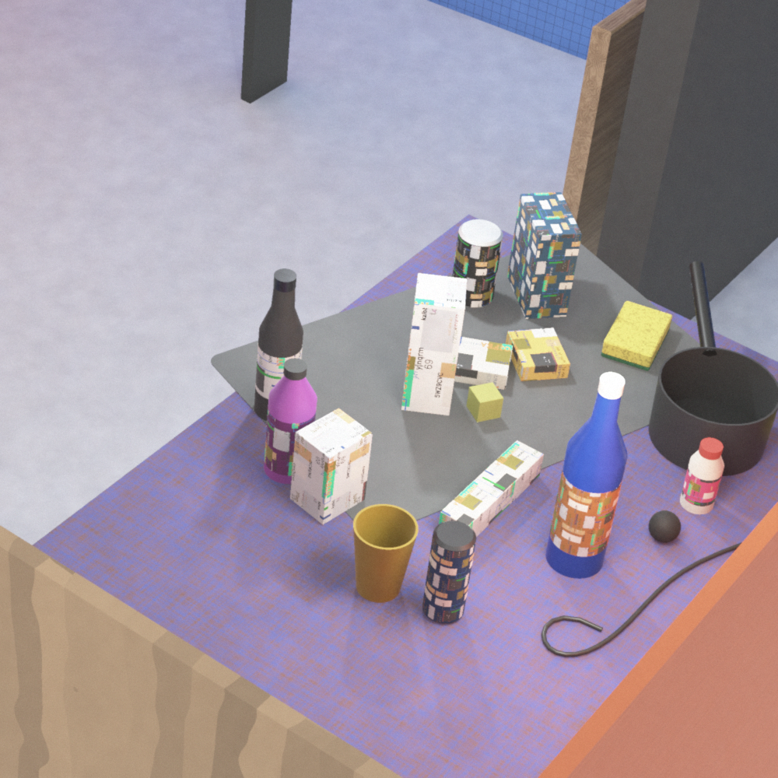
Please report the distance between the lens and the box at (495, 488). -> 2.58 m
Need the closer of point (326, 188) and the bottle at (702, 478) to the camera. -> the bottle at (702, 478)
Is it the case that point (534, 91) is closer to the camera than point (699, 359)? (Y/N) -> N
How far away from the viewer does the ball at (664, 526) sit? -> 2.56 m
